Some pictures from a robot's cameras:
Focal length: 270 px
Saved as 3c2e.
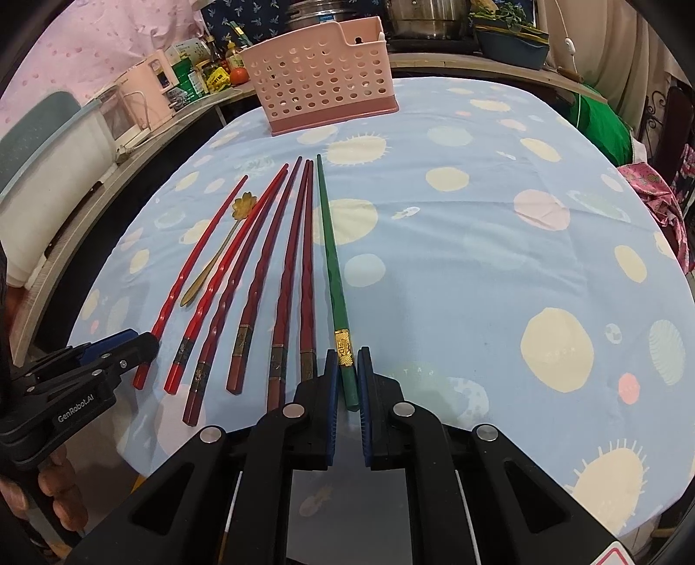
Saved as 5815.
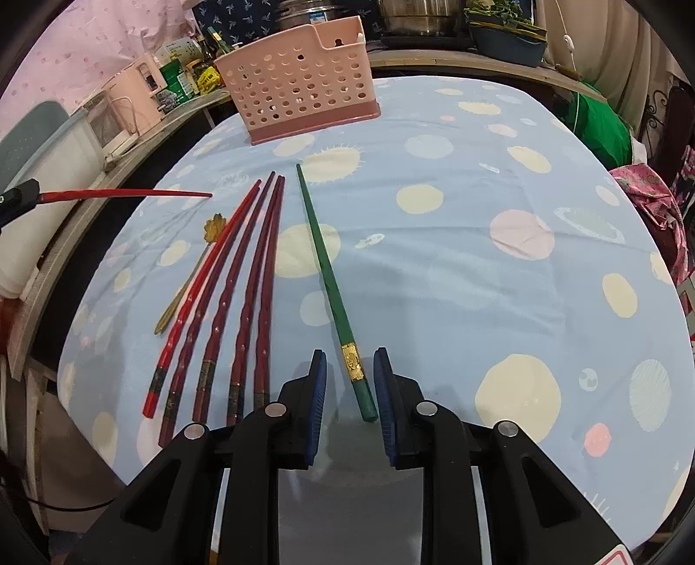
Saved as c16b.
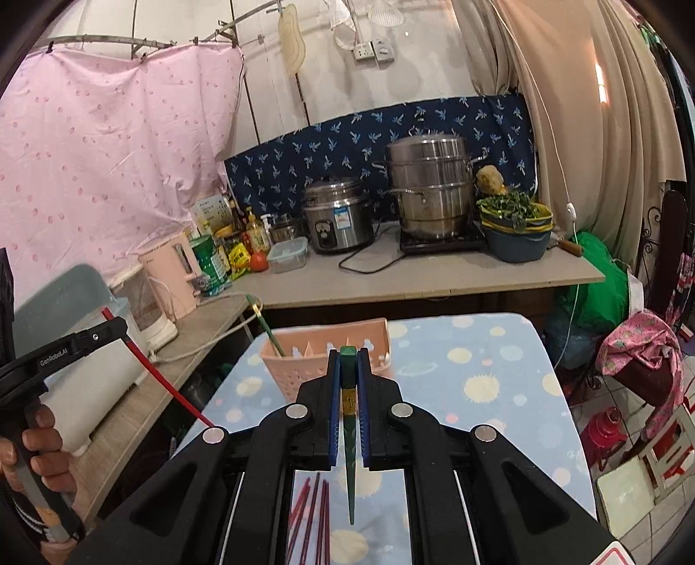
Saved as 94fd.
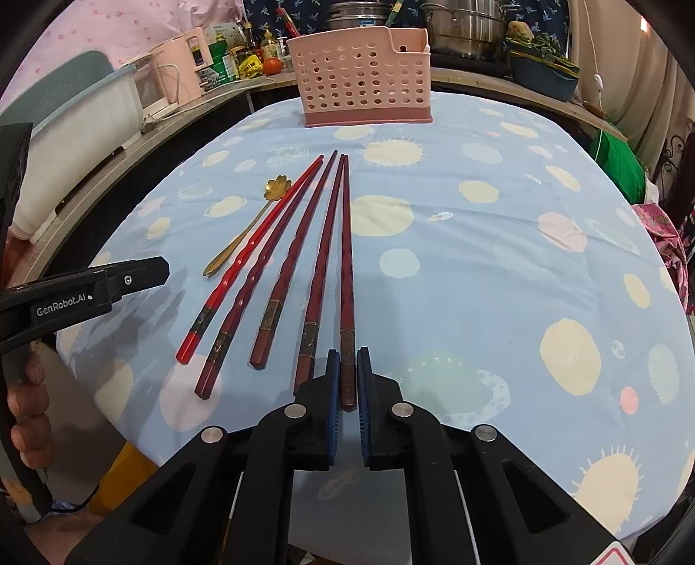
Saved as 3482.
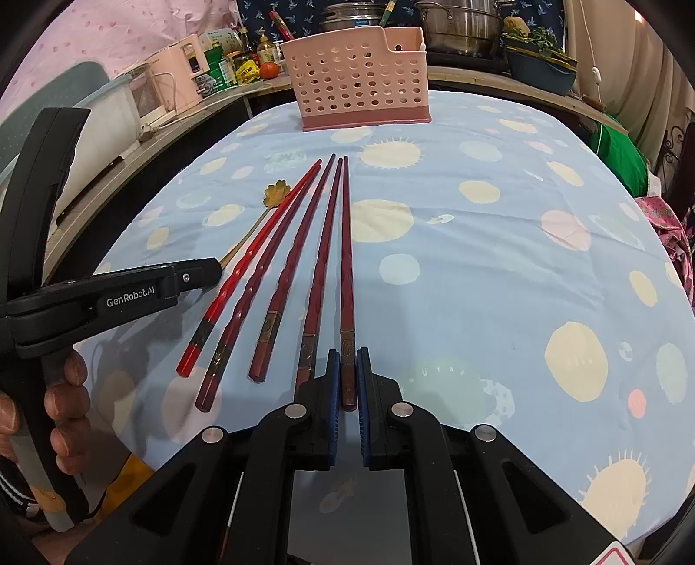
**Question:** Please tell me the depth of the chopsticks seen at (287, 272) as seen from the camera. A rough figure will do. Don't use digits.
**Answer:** Seventeen centimetres

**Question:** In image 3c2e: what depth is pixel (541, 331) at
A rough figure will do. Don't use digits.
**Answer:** Eleven centimetres

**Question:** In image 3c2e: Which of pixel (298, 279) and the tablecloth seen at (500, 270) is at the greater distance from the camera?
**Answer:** Pixel (298, 279)

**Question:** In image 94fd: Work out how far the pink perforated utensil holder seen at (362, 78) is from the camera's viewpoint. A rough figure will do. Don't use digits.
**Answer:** Twenty-seven centimetres

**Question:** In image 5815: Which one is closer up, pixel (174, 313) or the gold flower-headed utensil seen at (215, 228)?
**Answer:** Pixel (174, 313)

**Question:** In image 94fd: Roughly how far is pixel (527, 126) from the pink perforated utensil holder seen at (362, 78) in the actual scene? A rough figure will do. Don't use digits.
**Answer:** Twenty-eight centimetres

